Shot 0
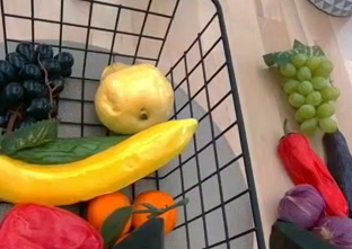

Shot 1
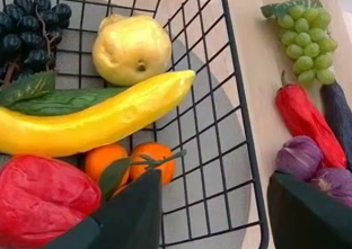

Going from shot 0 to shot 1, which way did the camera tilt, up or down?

down

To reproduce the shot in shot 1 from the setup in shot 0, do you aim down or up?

down

